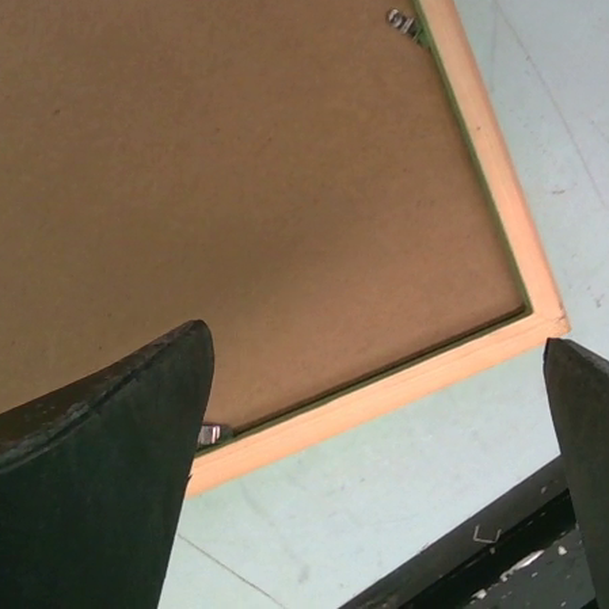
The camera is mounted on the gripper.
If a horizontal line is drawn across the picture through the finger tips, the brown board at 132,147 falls above it.
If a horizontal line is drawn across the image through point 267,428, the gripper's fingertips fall above it.
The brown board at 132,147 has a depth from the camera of 25.1 cm.
